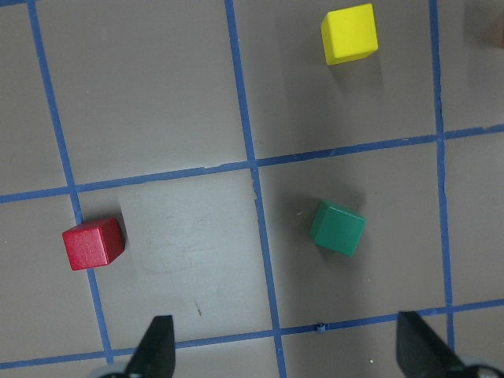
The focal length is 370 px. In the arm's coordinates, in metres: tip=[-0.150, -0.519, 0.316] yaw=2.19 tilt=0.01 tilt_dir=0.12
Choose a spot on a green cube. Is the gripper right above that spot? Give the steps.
Green cube: pixel (336, 230)
Going straight down, the gripper lands at: (266, 204)
Offset right in the image ~ 0.081 m
Offset up in the image ~ -0.024 m
Image right, in the arm's axes = (cos(yaw), sin(yaw)) = (cos(2.19), sin(2.19)) = (-0.580, 0.814)
Image up, in the arm's axes = (-sin(yaw), cos(yaw)) = (-0.814, -0.580)
Move = offset right * image right + offset up * image up = 0.081 * (-0.580, 0.814) + (-0.024) * (-0.814, -0.580) = (-0.027, 0.080) m
New position = tip + move = (-0.150, -0.519) + (-0.027, 0.080) = (-0.177, -0.439) m
Length of the move = sqrt((-0.027)**2 + 0.080**2) = 0.084 m
Lined up (within 0.02 m)? 0.084 >= 0.02, so no
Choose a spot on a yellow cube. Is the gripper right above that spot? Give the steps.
Yellow cube: pixel (349, 29)
Going straight down, the gripper lands at: (266, 204)
Offset right in the image ~ 0.093 m
Offset up in the image ~ 0.201 m
Image right, in the arm's axes = (cos(yaw), sin(yaw)) = (cos(2.19), sin(2.19)) = (-0.580, 0.814)
Image up, in the arm's axes = (-sin(yaw), cos(yaw)) = (-0.814, -0.580)
Move = offset right * image right + offset up * image up = 0.093 * (-0.580, 0.814) + 0.201 * (-0.814, -0.580) = (-0.218, -0.041) m
New position = tip + move = (-0.150, -0.519) + (-0.218, -0.041) = (-0.368, -0.560) m
Length of the move = sqrt((-0.218)**2 + (-0.041)**2) = 0.222 m
Lined up (within 0.02 m)? 0.222 >= 0.02, so no
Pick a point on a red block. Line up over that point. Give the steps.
Red block: pixel (93, 243)
Going straight down, the gripper lands at: (266, 204)
Offset right in the image ~ -0.210 m
Offset up in the image ~ -0.036 m
Image right, in the arm's axes = (cos(yaw), sin(yaw)) = (cos(2.19), sin(2.19)) = (-0.580, 0.814)
Image up, in the arm's axes = (-sin(yaw), cos(yaw)) = (-0.814, -0.580)
Move = offset right * image right + offset up * image up = -0.210 * (-0.580, 0.814) + (-0.036) * (-0.814, -0.580) = (0.151, -0.150) m
New position = tip + move = (-0.150, -0.519) + (0.151, -0.150) = (0.001, -0.669) m
Length of the move = sqrt(0.151**2 + (-0.150)**2) = 0.213 m
Lined up before the move (within 0.02 m)? 0.213 >= 0.02, so no
